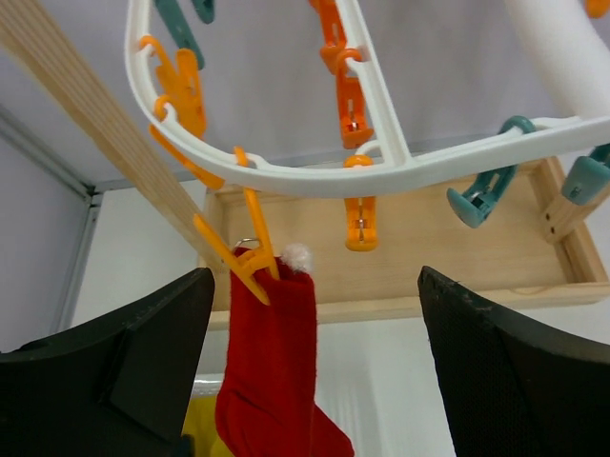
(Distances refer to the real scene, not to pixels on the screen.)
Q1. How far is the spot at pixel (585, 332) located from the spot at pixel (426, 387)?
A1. Roughly 22.8 centimetres.

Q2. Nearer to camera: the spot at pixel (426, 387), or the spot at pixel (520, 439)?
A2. The spot at pixel (520, 439).

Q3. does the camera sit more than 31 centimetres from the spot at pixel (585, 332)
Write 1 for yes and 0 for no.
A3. 1

